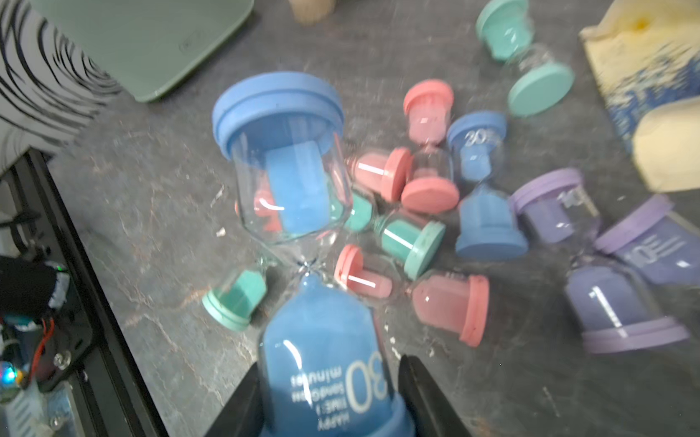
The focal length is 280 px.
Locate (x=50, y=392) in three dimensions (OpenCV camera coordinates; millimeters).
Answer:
(-297, 161, 264)

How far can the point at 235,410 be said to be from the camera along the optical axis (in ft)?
0.211

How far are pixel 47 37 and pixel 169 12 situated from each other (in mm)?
254

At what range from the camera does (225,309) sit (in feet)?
0.705

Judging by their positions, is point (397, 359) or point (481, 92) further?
point (481, 92)

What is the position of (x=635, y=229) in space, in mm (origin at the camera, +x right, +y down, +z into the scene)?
(165, 6, 172)

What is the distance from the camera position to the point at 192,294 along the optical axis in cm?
27.4

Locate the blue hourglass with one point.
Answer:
(284, 171)

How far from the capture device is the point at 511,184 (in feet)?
0.779

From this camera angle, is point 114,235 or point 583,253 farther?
point 114,235

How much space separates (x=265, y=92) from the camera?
0.076 metres

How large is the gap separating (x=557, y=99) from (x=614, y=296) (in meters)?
0.154

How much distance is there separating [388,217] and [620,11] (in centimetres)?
24.2

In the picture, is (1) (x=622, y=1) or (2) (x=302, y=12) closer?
(1) (x=622, y=1)

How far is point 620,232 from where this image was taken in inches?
6.92

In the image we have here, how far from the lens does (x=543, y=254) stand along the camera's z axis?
0.213 meters

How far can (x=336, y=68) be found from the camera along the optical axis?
33.8 cm

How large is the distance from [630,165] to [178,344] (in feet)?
1.319
